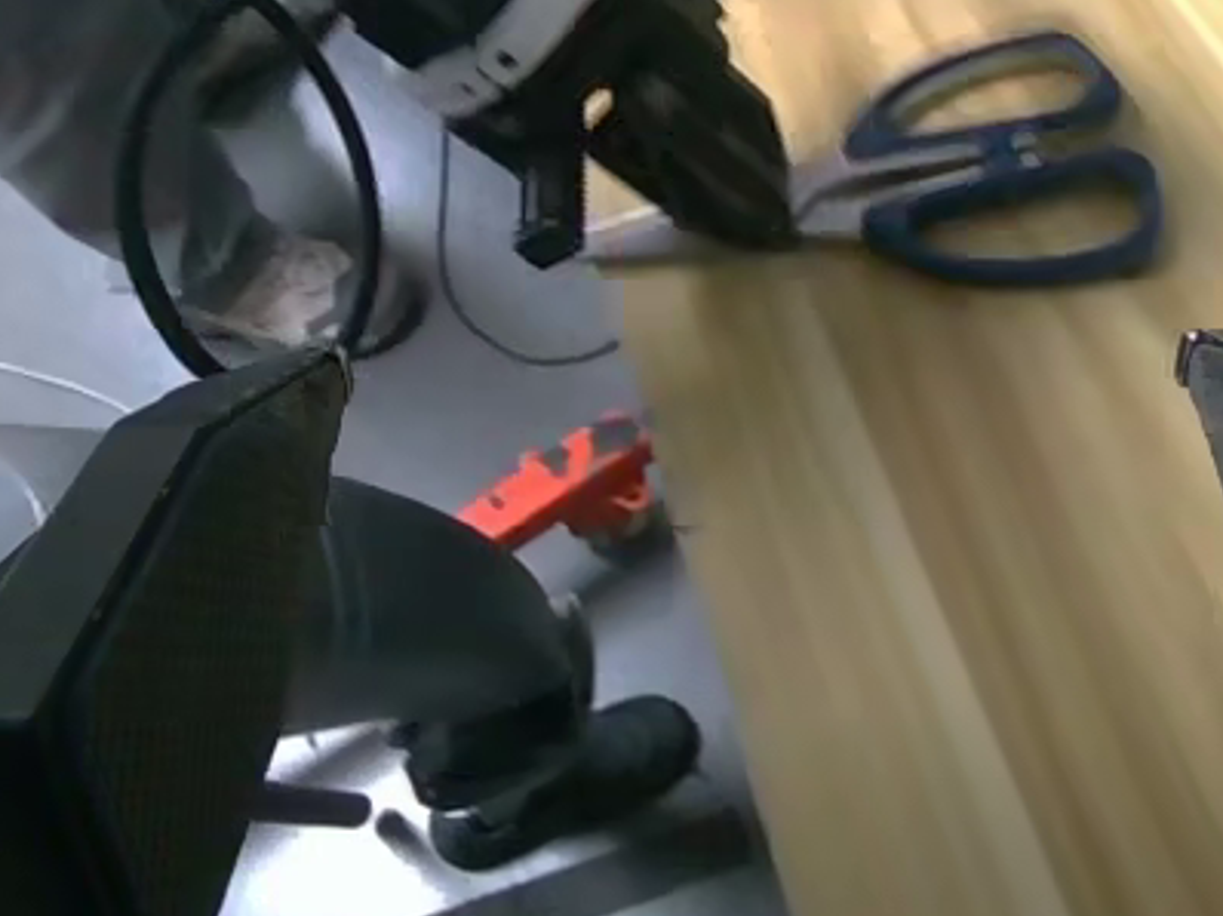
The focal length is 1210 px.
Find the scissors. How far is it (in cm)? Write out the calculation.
Pixel: (895, 179)
Opposite edges: (790, 202), (1118, 147)
Span in the image = √((1118 − 790)² + (202 − 147)²) = 333 px
Actual span ≈ 9.4 cm
Depth = focal length × actual span / span in the image = 1210 × 9.4 / 333 = 34.2 cm
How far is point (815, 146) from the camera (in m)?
0.373
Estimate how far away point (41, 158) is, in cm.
92.1
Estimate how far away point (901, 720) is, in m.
0.276
